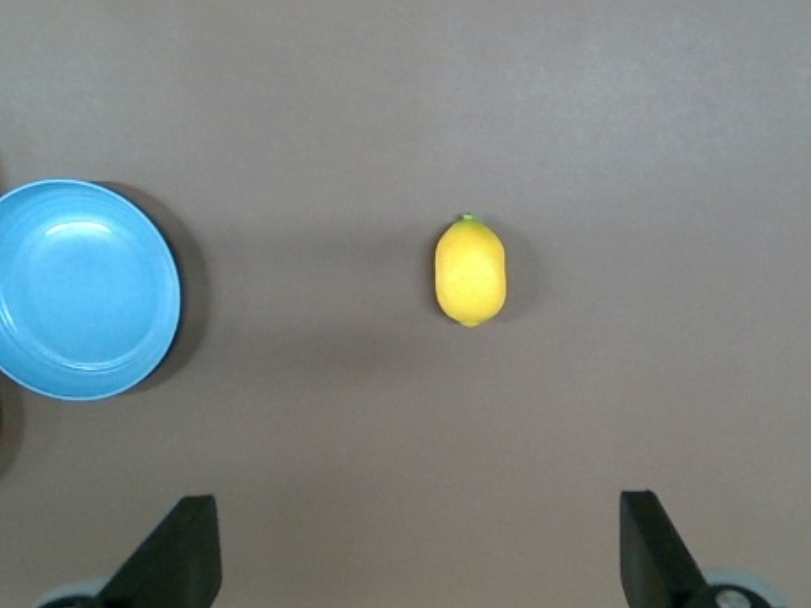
(1) If a lidar swept both from the same distance, which of the blue plate near (x=67, y=270) or the lemon would it hit with fewer beams?
Solution: the lemon
(2) Going by the picture, should the blue plate near (x=67, y=270) be shifted right or left to make it less off-centre?
Solution: right
(3) Would it be a mistake to say the blue plate near (x=67, y=270) is bigger than the lemon?
Solution: no
